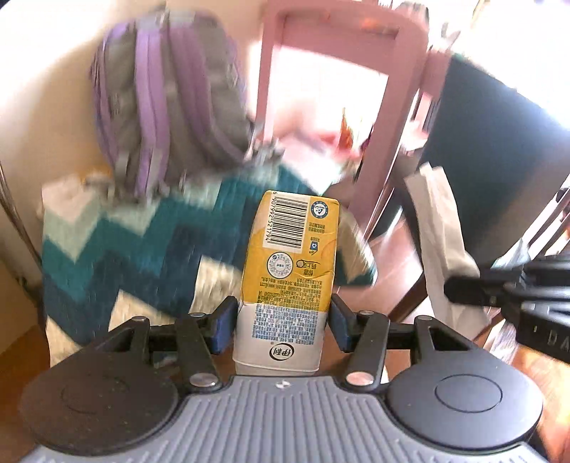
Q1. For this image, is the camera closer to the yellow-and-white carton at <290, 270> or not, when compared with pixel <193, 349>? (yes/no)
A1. no

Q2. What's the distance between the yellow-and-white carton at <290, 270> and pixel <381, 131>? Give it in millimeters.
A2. 461

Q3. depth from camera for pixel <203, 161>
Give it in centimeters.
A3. 56.7

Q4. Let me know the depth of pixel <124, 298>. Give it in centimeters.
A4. 35.5

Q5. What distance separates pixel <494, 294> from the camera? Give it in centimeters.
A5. 15.7

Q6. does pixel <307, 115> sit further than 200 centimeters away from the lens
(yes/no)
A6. no

